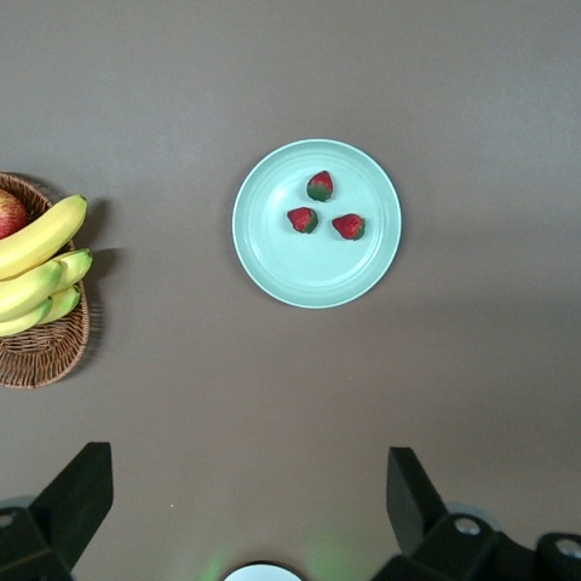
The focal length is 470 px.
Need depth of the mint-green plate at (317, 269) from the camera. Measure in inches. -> 23.0 inches
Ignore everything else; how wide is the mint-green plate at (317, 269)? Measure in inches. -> 7.8 inches
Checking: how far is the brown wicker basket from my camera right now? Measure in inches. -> 24.6 inches
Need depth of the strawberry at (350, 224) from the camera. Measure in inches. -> 21.4 inches
